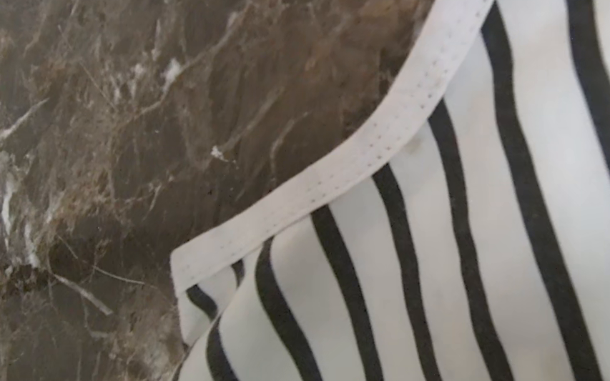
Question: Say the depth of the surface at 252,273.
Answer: The depth is 5.8 in.

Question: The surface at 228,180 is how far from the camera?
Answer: Around 6.4 in.

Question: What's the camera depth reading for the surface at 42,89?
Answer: Approximately 9.3 in.

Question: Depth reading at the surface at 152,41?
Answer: Depth: 7.2 in.

